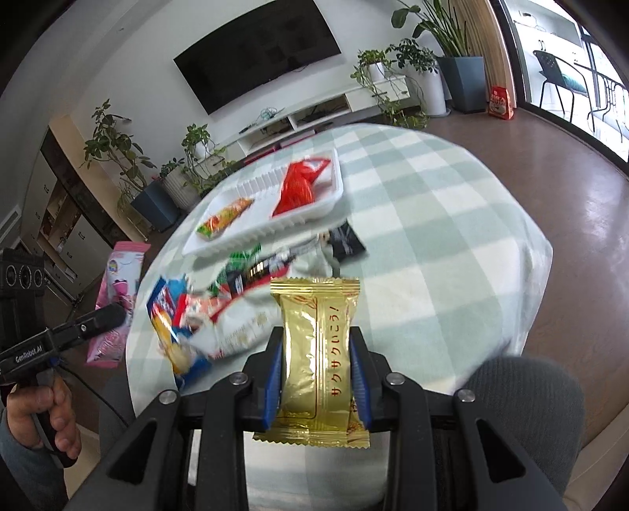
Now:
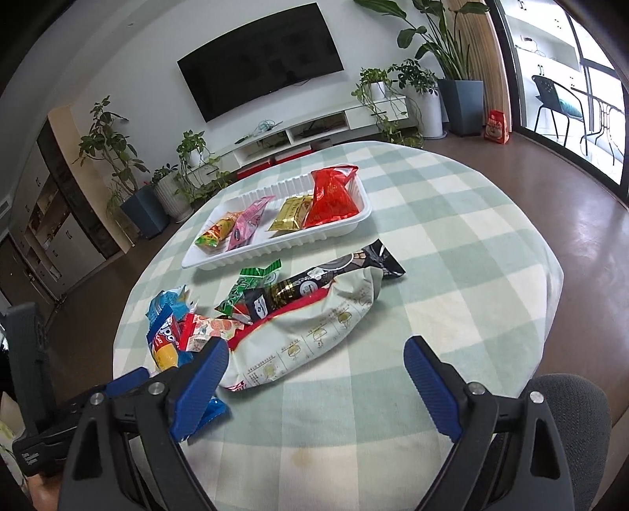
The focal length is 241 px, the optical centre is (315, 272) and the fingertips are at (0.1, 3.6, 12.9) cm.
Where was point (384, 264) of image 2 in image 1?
[348, 242]
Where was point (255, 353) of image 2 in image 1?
[231, 324]
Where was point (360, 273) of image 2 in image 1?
[314, 252]
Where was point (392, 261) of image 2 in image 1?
[355, 239]
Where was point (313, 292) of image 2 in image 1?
[280, 271]
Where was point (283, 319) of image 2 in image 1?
[253, 295]
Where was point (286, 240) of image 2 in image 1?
[268, 226]
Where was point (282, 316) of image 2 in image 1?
[251, 292]
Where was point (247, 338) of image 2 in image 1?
[224, 312]
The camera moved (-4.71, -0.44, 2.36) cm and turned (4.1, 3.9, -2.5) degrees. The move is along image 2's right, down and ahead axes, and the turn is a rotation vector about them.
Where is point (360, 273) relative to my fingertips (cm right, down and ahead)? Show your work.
Same point in image 1: (314, 252)
Lens distortion: small
Without the rotation = (314, 252) rotated by (-4.1, -3.9, 2.5) degrees = (298, 269)
Disparity in x = 298 - 360 = -62 px
Pixels from centre = 298 - 315 = -17 px
Depth = (focal length * move right - pixels from centre * move ahead) / disparity = (241 * (-4.71) - (-17) * 2.36) / (-62) = (-1135.11 - (-40.12)) / (-62) = -1094.99 / (-62) = 17.7 cm
Right of the camera = (x - centre x) * depth / focal length = (360 - 315) * 17.7 / 241 = 3.3 cm
Down from the camera = (y - centre y) * depth / focal length = (273 - 272) * 17.7 / 241 = 0.1 cm
Offset = (right, down, depth) - fingertips = (3.3, 0.1, 17.7) - (0.1, 3.6, 12.9) = (3.2, -3.5, 4.8) cm
Between the fingers? no
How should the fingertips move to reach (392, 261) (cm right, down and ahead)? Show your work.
Same point in image 1: (355, 239)
Lens distortion: small
Without the rotation = (355, 239) rotated by (-4.1, -3.9, 2.5) degrees = (339, 258)
Disparity in x = 339 - 392 = -53 px
Pixels from centre = 339 - 315 = 24 px
Depth = (focal length * move right - pixels from centre * move ahead) / disparity = (241 * (-4.71) - 24 * 2.36) / (-53) = (-1135.11 - 56.64) / (-53) = -1191.75 / (-53) = 22.5 cm
Right of the camera ~ 7.5 cm
Down from the camera ~ -1.1 cm
Offset = (right, down, depth) - fingertips = (7.5, -1.1, 22.5) - (0.1, 3.6, 12.9) = (7.4, -4.7, 9.6) cm
Between the fingers? no
